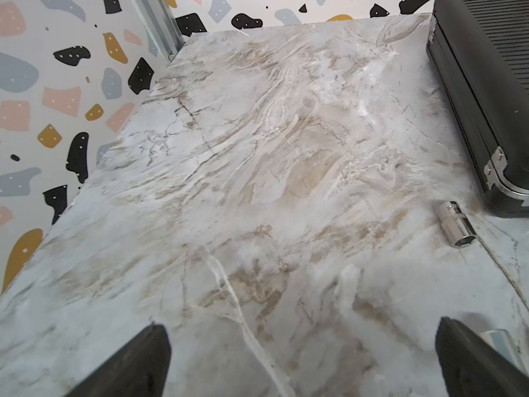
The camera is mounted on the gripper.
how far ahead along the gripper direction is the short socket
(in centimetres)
7.5 centimeters
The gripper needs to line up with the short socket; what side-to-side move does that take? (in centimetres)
9.7 centimeters right
